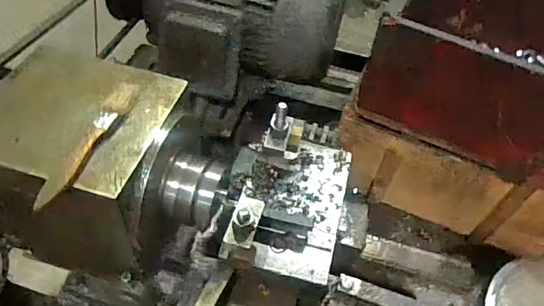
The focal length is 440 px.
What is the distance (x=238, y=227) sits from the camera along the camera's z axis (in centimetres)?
41.3

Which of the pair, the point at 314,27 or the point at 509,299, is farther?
the point at 314,27

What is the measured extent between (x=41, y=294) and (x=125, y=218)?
304mm

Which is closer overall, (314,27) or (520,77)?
(520,77)

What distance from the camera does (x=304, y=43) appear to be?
0.667m

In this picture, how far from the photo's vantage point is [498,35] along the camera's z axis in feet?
2.297

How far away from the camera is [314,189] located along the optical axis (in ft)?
1.671

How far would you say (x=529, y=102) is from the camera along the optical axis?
50.8 centimetres

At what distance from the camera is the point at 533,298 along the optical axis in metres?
0.507

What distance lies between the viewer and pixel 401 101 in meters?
0.575

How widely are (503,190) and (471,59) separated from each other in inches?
8.10

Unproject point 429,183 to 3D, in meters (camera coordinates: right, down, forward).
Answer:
(0.233, 0.045, 0.654)

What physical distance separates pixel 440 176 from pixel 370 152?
10.6 cm

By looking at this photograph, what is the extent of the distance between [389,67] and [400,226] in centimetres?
29.8

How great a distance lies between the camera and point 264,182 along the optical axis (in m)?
0.504

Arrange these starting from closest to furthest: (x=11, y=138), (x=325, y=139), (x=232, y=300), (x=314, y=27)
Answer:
1. (x=11, y=138)
2. (x=232, y=300)
3. (x=325, y=139)
4. (x=314, y=27)

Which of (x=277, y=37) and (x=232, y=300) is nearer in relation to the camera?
(x=232, y=300)

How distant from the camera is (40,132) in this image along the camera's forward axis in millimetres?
415

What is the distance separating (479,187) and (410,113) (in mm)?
153

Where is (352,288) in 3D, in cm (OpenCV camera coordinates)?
(8.8, 14.8, 48.1)

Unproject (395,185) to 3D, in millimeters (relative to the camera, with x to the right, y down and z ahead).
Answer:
(192, 51, 687)

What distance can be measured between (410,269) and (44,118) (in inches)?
17.70

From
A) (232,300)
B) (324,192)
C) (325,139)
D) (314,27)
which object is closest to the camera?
(232,300)
